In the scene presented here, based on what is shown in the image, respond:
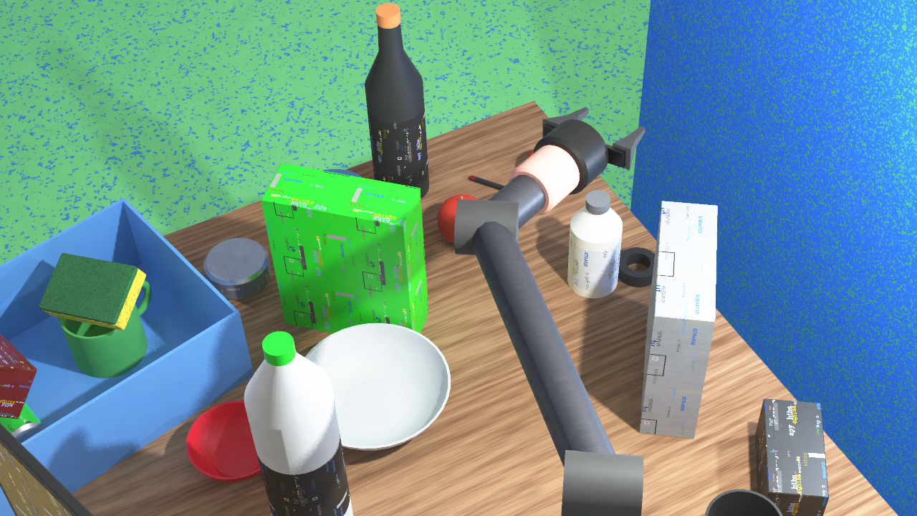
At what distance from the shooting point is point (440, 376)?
60.94 inches

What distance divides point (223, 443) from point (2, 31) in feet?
6.690

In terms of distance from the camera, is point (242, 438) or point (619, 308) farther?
point (619, 308)

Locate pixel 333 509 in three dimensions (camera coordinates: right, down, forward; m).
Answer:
(-0.134, 0.269, 1.383)

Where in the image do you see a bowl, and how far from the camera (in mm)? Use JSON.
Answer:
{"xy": [223, 443], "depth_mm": 1524}

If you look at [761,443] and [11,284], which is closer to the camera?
[761,443]

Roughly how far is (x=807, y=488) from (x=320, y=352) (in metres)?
0.587

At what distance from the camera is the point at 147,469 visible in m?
1.507

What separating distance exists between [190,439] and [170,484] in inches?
2.20

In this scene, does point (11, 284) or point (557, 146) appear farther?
point (11, 284)

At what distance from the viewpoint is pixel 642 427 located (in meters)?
1.513

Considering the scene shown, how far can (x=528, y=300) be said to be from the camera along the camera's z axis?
111.1cm

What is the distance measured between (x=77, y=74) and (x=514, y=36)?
105.0 cm

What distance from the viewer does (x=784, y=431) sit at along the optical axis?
1.432 metres

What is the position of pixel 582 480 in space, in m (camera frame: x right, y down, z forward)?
(0.090, 0.162, 0.941)

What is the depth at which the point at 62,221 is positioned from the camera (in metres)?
2.739

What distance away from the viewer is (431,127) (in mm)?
2910

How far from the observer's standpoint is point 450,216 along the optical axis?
1699 mm
